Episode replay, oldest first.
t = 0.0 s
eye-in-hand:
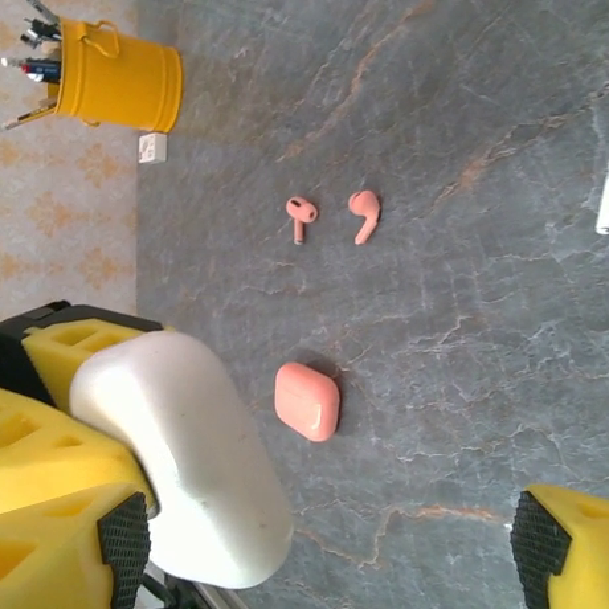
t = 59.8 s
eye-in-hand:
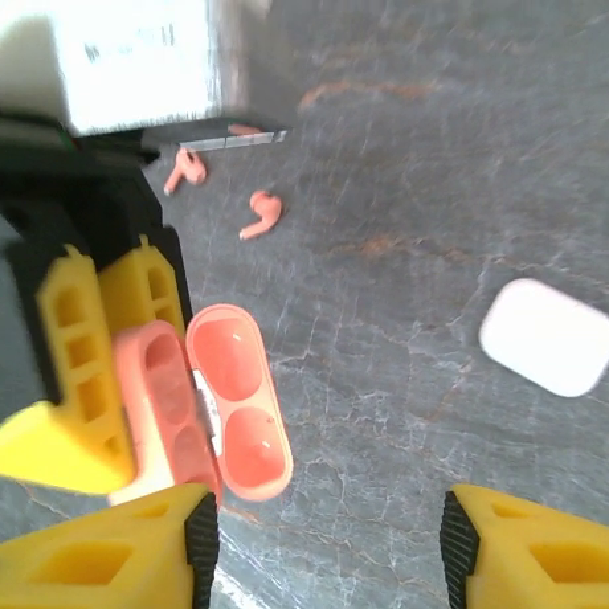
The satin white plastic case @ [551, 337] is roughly 0.060 metres across.
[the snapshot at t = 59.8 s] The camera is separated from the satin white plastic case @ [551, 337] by 0.244 metres.
